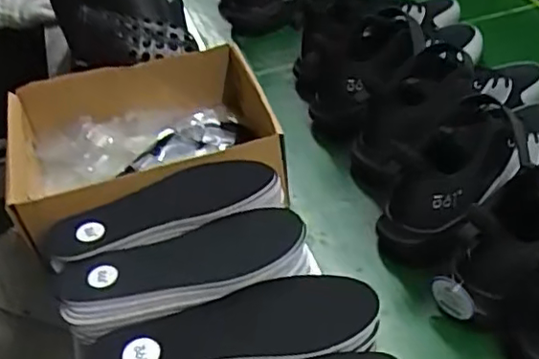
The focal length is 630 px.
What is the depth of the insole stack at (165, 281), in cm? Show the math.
Endpoints: (59, 309), (306, 233)
Actual size: about 21.6 cm
Size in pixels = sqrt((306 - 59)^2 + (309 - 233)^2) = 258 px
Distance = focal length * actual size / size in pixels = 630 * 21.6 / 258 = 52.7 cm
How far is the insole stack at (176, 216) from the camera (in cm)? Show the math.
Endpoints: (42, 244), (277, 174)
Actual size: about 22.0 cm
Size in pixels = sqrt((277 - 42)^2 + (244 - 174)^2) = 245 px
Distance = focal length * actual size / size in pixels = 630 * 22.0 / 245 = 56.6 cm
